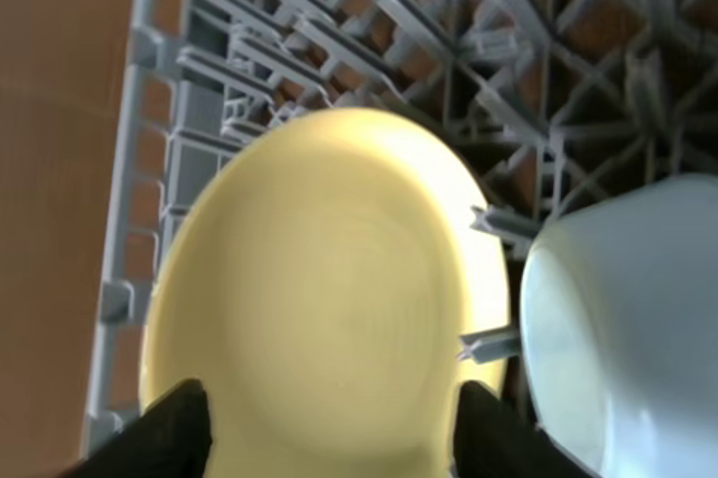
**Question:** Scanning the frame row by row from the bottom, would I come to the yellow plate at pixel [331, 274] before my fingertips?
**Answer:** no

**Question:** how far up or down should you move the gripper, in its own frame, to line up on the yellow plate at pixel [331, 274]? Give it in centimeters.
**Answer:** down by 3.5 cm

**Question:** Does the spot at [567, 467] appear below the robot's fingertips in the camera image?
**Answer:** yes

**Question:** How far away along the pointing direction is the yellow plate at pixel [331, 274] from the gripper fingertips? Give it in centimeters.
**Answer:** 11.0 cm

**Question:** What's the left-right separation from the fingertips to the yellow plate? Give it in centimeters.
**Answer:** right by 0.4 cm

